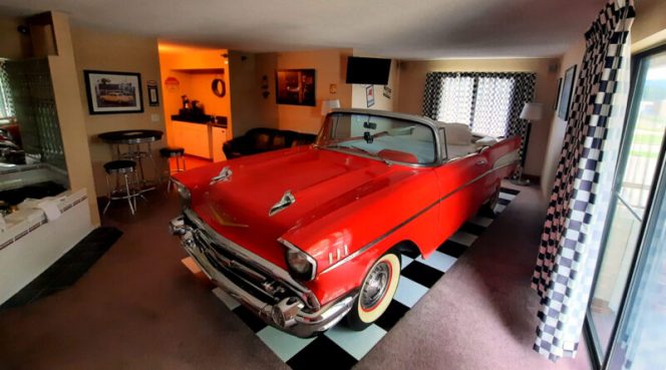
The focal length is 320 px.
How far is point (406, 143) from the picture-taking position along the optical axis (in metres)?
2.93

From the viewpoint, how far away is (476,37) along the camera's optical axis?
13.4 ft

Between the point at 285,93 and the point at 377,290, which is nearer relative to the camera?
the point at 377,290

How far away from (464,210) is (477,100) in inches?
181

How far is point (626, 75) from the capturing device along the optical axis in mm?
1579

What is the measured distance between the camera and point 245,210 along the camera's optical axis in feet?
6.51

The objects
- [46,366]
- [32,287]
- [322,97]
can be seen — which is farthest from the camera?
[322,97]

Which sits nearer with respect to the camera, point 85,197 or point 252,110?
point 85,197

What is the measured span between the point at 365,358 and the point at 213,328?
1.05 meters

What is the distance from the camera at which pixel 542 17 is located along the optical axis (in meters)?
3.00

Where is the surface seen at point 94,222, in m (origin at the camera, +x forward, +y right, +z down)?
(3.78, -2.79, 0.43)

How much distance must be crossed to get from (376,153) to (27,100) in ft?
13.2

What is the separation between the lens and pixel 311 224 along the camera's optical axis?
1.71 meters

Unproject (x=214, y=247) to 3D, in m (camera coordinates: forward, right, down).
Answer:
(2.14, -0.79, 0.41)

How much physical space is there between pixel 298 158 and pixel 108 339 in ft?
6.15

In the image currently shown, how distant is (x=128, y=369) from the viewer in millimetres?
1872

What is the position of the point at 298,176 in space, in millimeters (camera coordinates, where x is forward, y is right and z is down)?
(2449, -262, -61)

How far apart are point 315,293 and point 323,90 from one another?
5.24 metres

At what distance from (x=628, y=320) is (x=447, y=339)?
966 millimetres

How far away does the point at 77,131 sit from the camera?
3529 mm

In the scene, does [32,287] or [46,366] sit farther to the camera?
[32,287]

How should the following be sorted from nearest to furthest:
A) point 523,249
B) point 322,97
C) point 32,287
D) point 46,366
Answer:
point 46,366 → point 32,287 → point 523,249 → point 322,97

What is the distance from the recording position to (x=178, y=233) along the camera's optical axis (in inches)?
95.1
